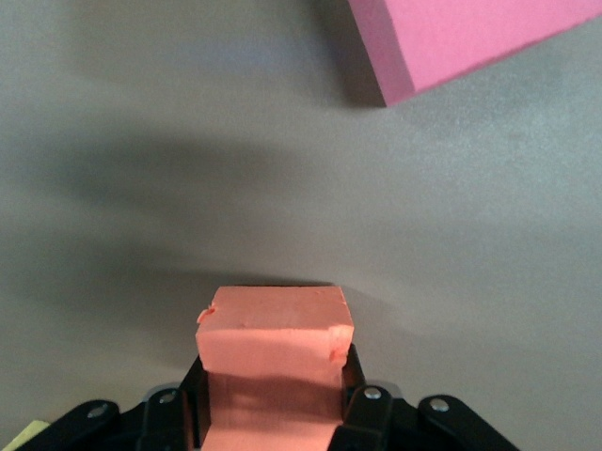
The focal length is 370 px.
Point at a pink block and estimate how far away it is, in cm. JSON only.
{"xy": [423, 42], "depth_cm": 11.4}
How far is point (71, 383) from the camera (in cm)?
22.4
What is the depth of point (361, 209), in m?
0.187
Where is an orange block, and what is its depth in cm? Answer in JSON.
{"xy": [275, 343], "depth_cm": 13.3}
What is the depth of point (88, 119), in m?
0.187
